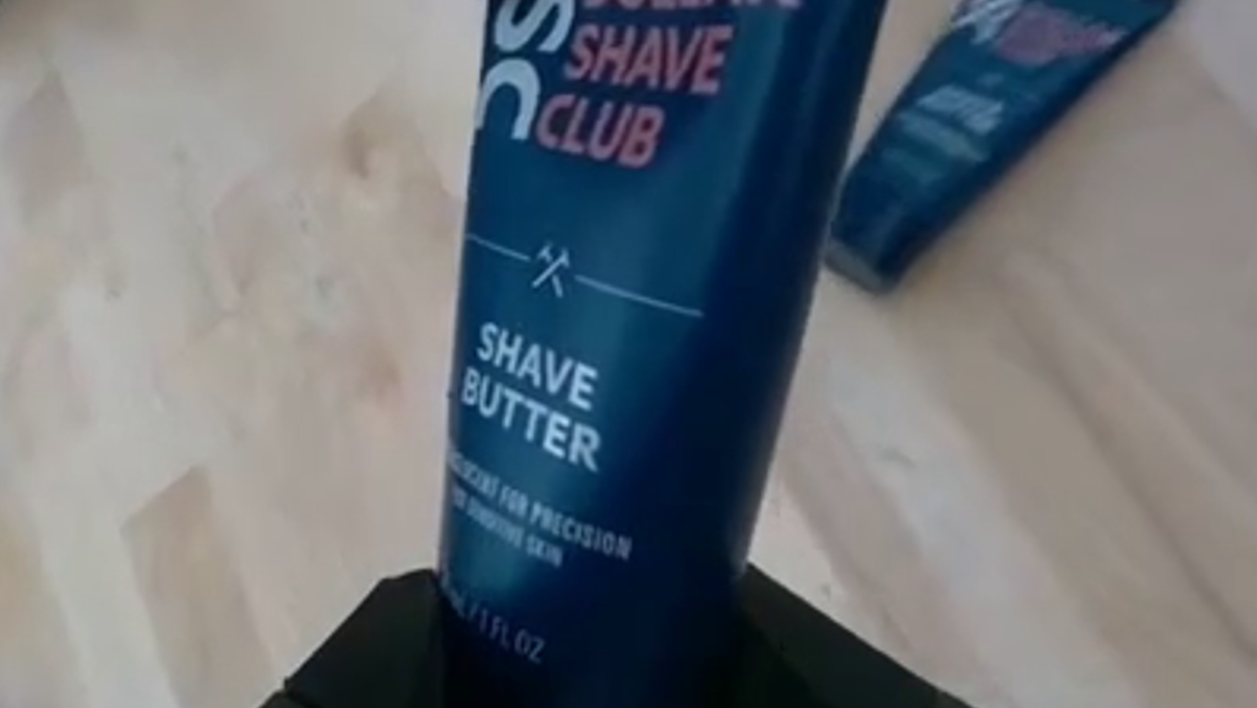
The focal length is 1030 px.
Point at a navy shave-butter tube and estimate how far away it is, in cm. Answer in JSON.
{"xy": [677, 48], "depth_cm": 7.6}
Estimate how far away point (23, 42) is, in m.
0.488
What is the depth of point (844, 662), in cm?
8.1
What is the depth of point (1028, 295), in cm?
25.9
